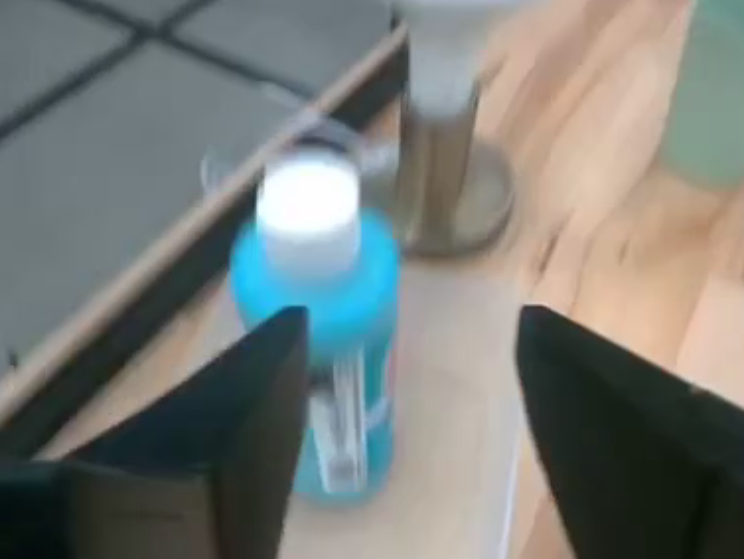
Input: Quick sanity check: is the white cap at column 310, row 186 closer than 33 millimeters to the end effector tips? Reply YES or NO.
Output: NO
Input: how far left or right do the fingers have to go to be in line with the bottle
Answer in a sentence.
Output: Lining my fingers up with the bottle takes a sideways move of 23 millimeters to the left.
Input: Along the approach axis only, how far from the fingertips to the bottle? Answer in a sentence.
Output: The along-axis distance from the fingertips to the bottle works out to 54 millimeters.
